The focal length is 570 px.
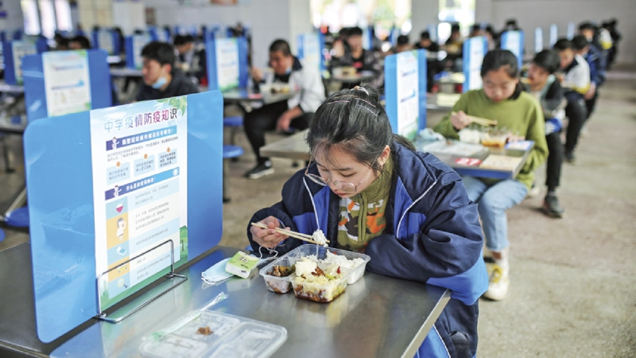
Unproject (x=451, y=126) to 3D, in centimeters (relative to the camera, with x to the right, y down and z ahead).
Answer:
(78, -30, 333)

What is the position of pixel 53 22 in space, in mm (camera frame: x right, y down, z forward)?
(-8443, -4990, 18203)

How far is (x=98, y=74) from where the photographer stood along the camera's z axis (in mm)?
4180

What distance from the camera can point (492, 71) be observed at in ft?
10.4

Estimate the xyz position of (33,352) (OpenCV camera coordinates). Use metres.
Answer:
(-0.57, 0.35, 1.14)

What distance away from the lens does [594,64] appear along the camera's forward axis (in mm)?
7539

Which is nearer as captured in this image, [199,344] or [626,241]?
[199,344]

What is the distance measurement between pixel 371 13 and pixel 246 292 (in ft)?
63.3

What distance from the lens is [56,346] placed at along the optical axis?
115cm

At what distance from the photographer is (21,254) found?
5.24ft

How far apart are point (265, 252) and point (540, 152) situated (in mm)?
2136

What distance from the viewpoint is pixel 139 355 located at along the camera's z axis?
1.11 meters

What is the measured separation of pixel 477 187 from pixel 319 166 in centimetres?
178

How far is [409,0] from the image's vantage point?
59.4 ft

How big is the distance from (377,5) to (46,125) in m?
19.5

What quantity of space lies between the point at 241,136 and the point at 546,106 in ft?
13.0

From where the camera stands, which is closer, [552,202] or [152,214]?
[152,214]

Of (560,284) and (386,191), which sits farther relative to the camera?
(560,284)

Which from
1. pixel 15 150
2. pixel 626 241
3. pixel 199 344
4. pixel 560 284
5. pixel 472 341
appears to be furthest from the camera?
pixel 15 150

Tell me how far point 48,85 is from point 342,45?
7.09 metres

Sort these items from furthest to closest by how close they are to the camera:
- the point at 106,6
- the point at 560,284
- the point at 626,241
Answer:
the point at 106,6
the point at 626,241
the point at 560,284

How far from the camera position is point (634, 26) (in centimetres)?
1681

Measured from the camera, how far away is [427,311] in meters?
1.29
